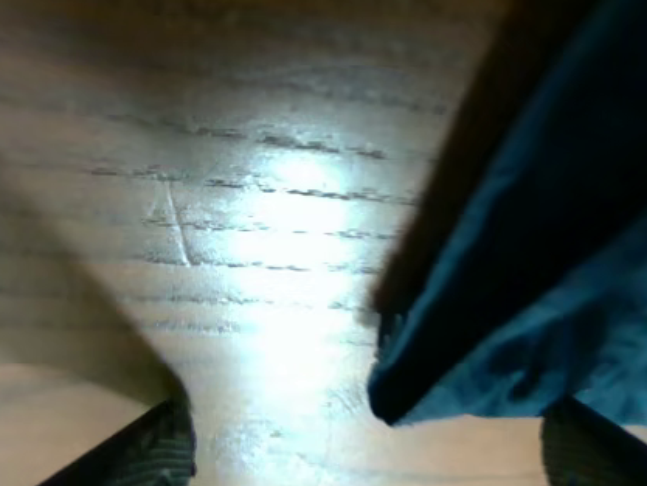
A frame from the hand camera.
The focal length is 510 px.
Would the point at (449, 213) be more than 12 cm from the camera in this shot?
no
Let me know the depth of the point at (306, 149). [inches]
Depth: 2.4 in.
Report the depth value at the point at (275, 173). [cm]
Roughly 6.4 cm from the viewpoint.
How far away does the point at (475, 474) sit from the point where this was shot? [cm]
Roughly 14.9 cm.
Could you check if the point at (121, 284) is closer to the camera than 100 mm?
yes
